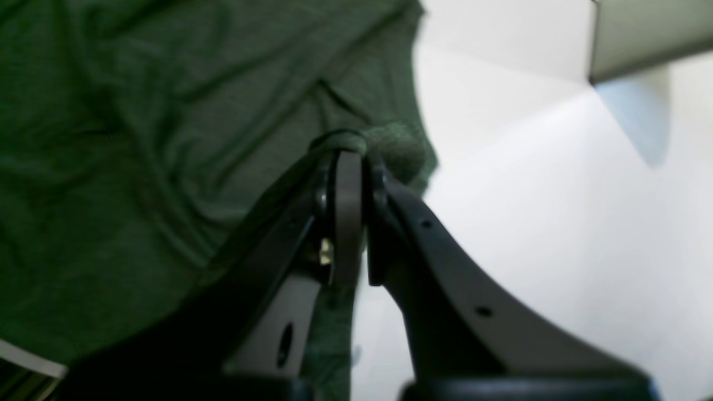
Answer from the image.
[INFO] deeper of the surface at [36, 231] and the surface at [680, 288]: the surface at [680, 288]
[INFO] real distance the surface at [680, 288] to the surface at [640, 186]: 18.1 centimeters
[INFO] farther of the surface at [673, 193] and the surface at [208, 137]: the surface at [673, 193]
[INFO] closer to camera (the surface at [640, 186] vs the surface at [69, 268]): the surface at [69, 268]
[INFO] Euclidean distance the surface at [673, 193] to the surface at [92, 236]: 69.8 centimeters
